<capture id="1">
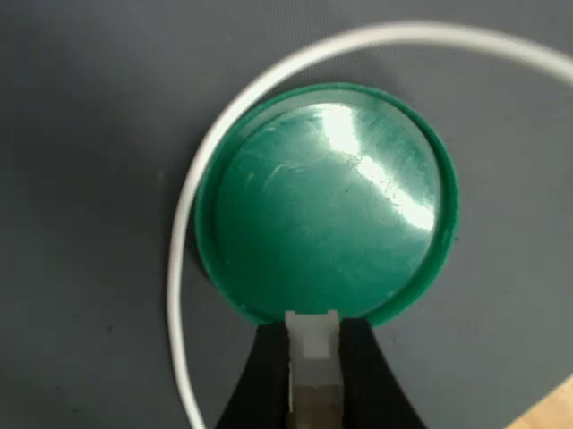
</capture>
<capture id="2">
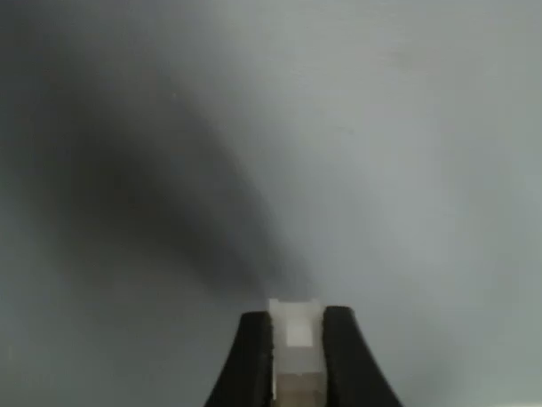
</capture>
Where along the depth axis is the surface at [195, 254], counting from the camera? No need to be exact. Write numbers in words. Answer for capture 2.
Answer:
Fifteen centimetres.
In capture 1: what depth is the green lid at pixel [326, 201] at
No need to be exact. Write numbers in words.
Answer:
Nineteen centimetres.
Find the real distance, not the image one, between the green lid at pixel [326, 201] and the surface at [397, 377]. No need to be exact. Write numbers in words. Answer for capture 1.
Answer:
Eight centimetres.
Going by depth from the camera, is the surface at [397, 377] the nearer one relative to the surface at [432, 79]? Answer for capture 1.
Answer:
No.
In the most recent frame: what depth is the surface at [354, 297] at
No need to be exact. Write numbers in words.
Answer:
Sixteen centimetres.
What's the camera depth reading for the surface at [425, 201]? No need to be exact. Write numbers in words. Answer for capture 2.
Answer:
Fifteen centimetres.
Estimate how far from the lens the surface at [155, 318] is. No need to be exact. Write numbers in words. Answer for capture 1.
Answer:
Twenty centimetres.
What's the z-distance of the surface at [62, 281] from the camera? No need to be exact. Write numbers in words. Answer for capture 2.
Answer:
Fifteen centimetres.
